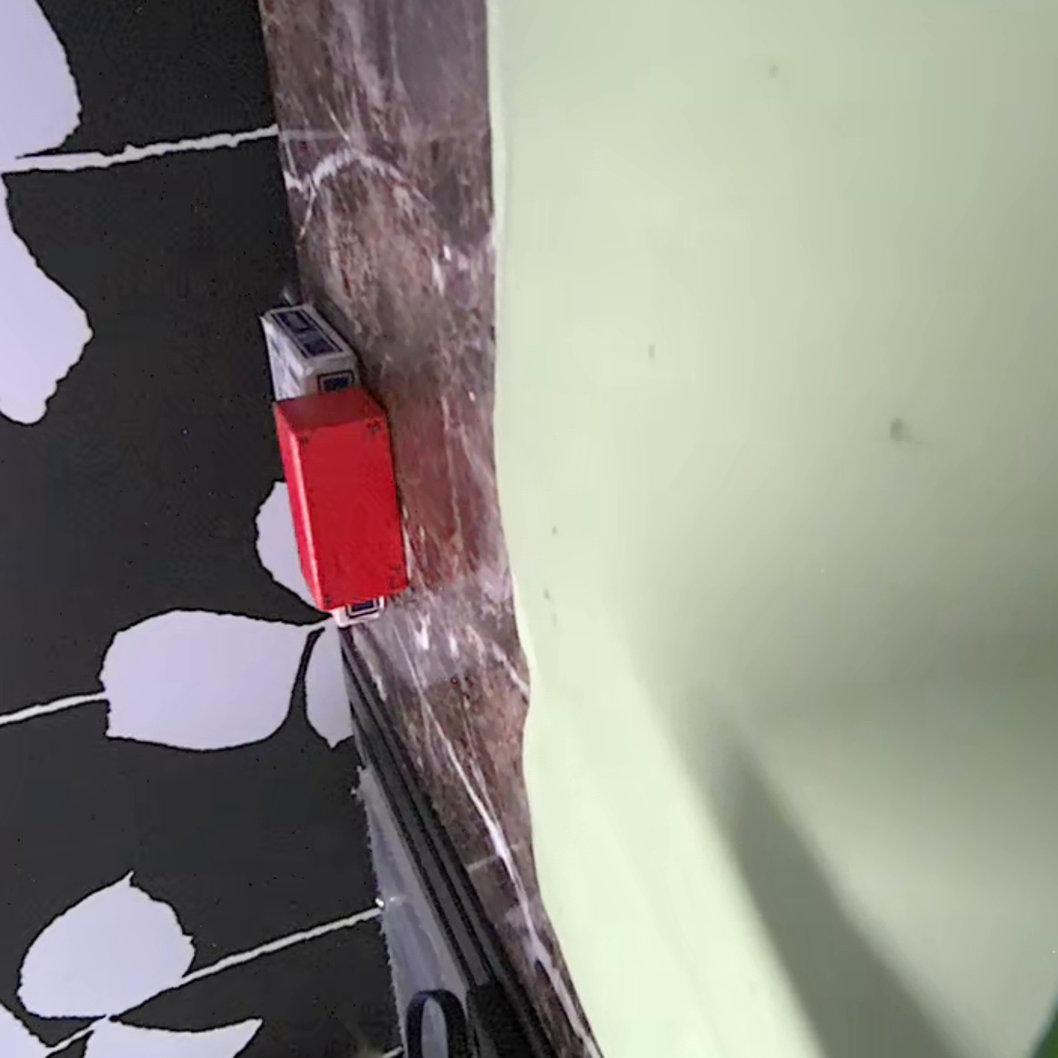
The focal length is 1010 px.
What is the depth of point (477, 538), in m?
0.244
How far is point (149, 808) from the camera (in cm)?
49.1
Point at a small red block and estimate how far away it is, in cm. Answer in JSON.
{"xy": [333, 429], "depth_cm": 29.8}
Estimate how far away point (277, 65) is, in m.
0.346
